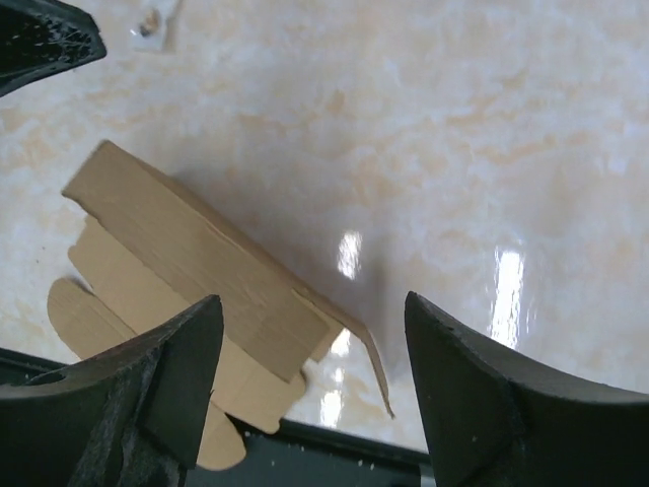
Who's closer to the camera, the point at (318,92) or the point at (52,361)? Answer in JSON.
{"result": "point at (318,92)"}
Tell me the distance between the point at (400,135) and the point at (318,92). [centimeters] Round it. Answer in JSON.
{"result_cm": 8}
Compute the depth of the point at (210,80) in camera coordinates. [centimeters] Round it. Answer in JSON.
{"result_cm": 37}
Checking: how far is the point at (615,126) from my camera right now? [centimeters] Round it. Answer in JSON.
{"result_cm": 29}
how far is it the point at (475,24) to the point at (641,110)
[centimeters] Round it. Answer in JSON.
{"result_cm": 14}
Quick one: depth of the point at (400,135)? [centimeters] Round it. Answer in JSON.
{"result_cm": 33}
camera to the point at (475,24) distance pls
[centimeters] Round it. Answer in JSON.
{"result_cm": 31}
